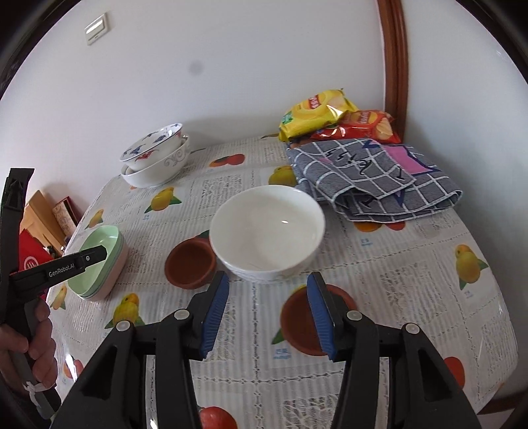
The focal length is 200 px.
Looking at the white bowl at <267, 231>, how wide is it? about 4.7 in
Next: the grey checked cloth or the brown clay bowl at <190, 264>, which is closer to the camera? the brown clay bowl
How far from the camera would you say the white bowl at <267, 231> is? about 10.2 in
